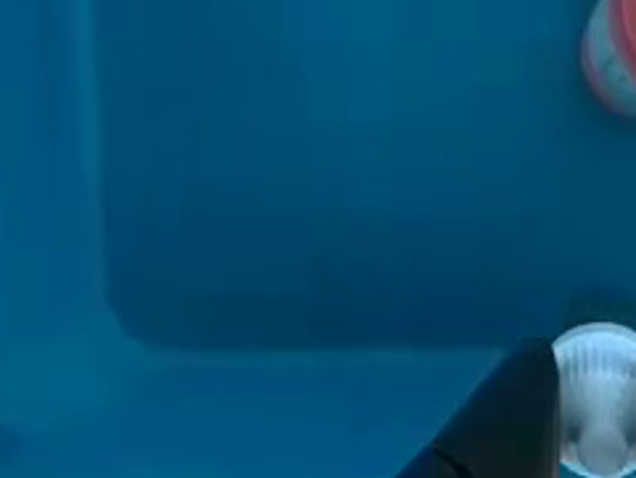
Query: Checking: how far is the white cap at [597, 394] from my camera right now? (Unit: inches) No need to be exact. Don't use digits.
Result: four inches
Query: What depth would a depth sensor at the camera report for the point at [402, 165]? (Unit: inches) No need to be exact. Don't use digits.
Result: nine inches
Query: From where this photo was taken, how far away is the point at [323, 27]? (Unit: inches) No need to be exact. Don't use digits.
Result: nine inches
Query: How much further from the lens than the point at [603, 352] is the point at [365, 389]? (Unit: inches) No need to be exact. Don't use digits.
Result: four inches
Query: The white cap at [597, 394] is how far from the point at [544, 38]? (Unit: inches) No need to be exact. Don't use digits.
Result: five inches
